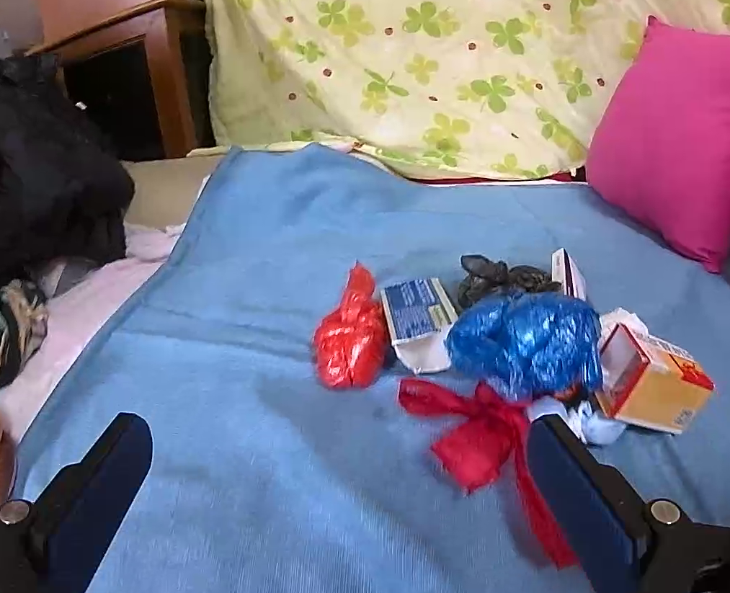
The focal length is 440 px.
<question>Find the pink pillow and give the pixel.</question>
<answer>(x=690, y=142)</answer>
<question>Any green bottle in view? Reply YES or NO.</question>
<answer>NO.</answer>
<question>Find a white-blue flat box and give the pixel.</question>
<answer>(x=418, y=315)</answer>
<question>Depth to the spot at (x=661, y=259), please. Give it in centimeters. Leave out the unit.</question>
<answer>47.7</answer>
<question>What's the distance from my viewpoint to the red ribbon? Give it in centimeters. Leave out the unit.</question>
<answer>25.1</answer>
